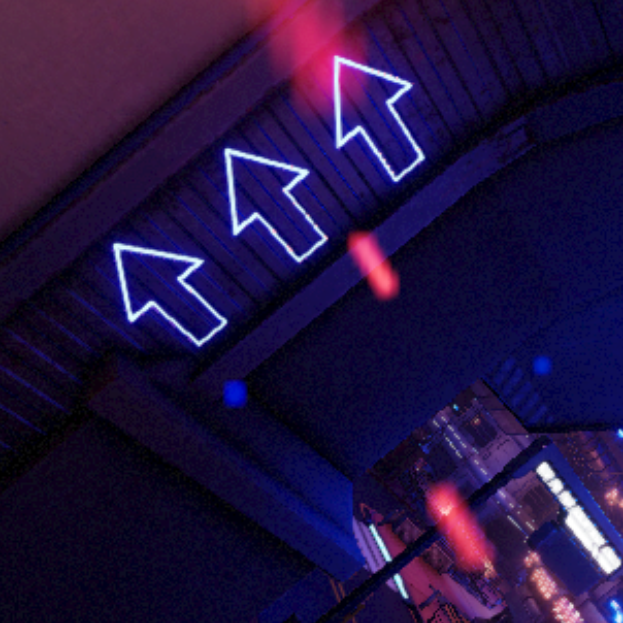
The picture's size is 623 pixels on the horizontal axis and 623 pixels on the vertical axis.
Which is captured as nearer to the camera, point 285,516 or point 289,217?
point 289,217

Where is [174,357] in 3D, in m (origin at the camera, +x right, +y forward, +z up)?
(-1.45, 7.57, -0.56)

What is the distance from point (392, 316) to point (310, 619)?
11580mm

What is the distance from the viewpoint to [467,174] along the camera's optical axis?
735 cm

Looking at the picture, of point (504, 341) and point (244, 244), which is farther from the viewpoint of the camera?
point (504, 341)

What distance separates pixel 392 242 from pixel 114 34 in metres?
3.31

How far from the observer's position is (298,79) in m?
6.79

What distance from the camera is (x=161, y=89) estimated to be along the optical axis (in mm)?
7078

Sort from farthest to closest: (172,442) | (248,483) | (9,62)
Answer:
(248,483) > (172,442) > (9,62)

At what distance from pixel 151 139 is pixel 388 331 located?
3.50 meters

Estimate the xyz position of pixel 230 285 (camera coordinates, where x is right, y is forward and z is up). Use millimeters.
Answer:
(-829, 7477, 237)

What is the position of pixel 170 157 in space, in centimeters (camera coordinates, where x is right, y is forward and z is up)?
(-125, 658, 138)

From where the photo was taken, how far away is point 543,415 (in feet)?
44.1

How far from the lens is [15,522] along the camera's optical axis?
7611 mm

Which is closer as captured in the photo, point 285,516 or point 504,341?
point 285,516

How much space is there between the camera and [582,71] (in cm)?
672

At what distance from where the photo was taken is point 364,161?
727 centimetres

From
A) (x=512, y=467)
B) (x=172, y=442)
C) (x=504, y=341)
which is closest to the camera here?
(x=172, y=442)

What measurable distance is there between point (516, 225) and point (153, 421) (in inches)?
191

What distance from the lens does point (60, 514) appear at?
771 centimetres

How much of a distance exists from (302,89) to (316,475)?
475 cm

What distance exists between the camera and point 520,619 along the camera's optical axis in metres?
25.1

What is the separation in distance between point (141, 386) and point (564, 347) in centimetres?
779
